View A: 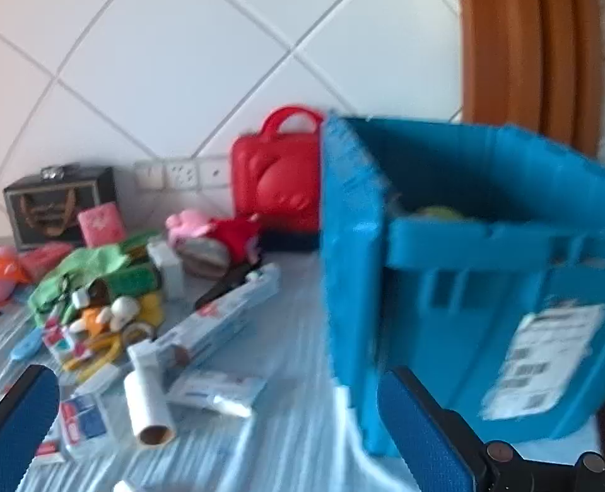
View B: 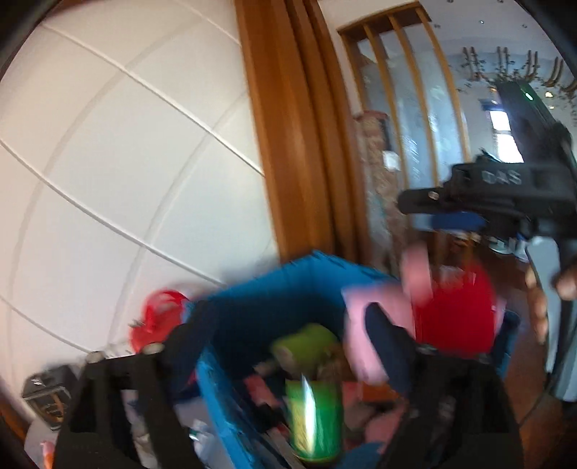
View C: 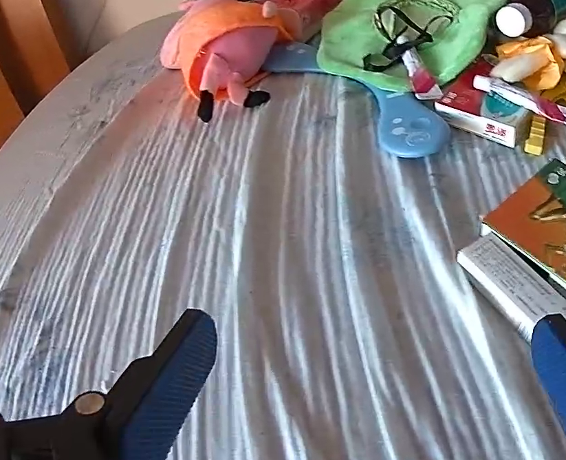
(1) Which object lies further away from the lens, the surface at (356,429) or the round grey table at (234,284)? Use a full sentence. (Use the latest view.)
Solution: Looking at the surface at (356,429) and the round grey table at (234,284), the one further back is the round grey table at (234,284).
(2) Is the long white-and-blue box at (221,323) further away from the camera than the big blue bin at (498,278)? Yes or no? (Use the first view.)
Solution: Yes.
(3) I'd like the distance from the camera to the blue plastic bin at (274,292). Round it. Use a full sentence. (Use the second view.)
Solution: The estimated depth of the blue plastic bin at (274,292) from the camera is 0.60 m.
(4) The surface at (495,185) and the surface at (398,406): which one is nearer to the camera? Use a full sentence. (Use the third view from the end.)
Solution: Between the surface at (398,406) and the surface at (495,185), the nearer to the camera turns out to be the surface at (398,406).
